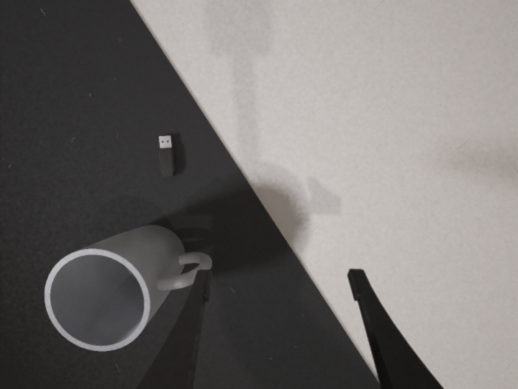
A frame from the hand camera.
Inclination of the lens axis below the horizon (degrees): 83
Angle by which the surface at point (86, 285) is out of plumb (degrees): 2
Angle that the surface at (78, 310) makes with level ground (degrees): 89
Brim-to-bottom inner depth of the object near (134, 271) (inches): 3
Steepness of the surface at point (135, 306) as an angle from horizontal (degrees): 87
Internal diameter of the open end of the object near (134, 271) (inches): 3
